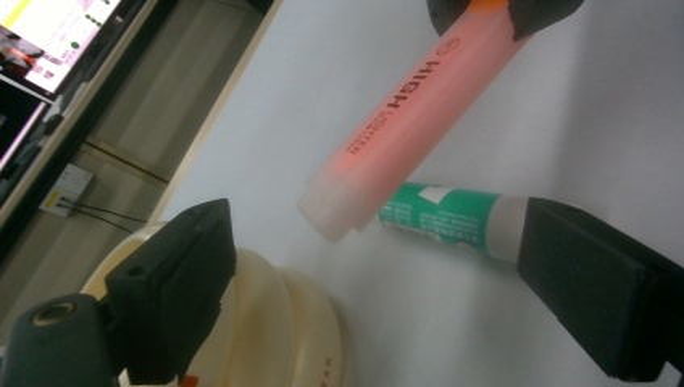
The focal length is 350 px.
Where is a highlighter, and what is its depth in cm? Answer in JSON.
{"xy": [392, 141], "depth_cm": 9.5}
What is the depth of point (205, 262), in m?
0.078
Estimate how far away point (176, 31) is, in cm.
143.9
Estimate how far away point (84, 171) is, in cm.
120.9
